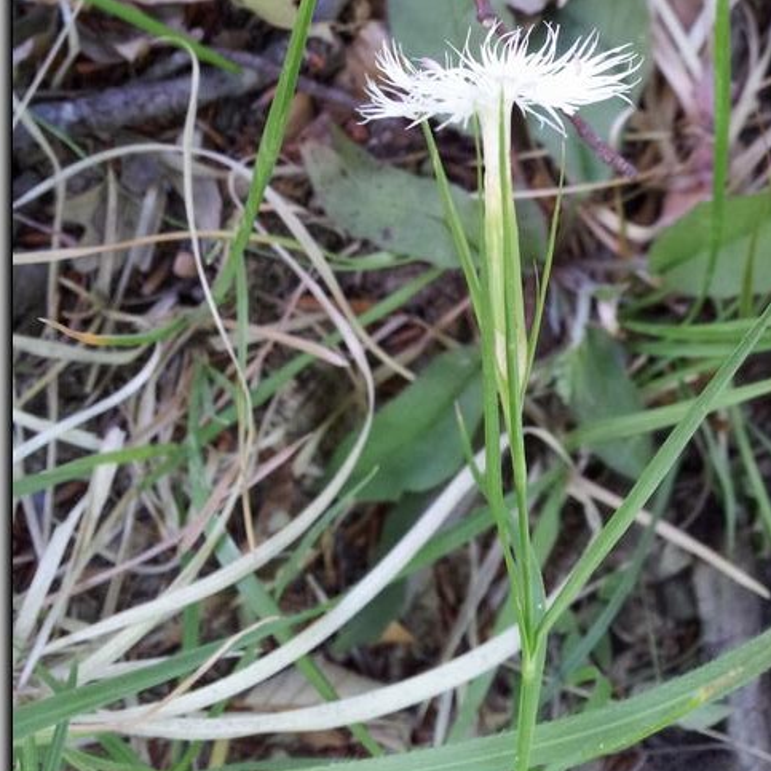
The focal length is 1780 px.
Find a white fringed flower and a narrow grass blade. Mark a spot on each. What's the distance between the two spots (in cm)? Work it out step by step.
White fringed flower: pixel (492, 115), depth ~ 20.6 cm
Narrow grass blade: pixel (727, 32), depth ~ 25.4 cm
Offset in the image plane ~ 3.6 cm
Depth offset = 25.4 - 20.6 = 4.8 cm
Total distance = sqrt(offset in the image plane**2 + depth offset**2) = sqrt(3.6**2 + 4.8**2) = 6.0 cm
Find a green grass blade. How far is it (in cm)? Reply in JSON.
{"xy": [591, 723], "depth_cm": 22.9}
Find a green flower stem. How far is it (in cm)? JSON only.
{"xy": [510, 398], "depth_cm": 19.9}
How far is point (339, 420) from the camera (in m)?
0.29
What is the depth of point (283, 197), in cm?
29.1
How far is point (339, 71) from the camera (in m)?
0.30
